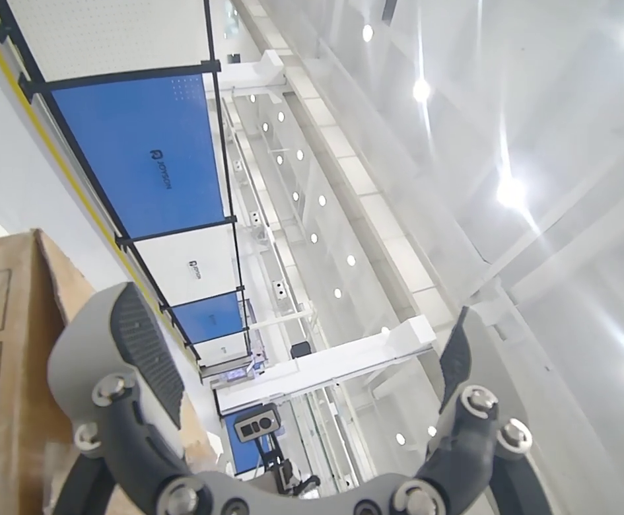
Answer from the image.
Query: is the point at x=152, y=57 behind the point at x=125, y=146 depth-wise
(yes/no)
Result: no
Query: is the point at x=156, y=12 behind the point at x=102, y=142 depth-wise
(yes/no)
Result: no
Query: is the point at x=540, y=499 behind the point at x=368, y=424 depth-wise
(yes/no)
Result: no
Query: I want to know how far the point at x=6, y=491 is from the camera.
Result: The camera is 0.09 m from the point at x=6, y=491.
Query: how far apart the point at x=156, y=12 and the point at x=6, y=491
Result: ~2.27 m
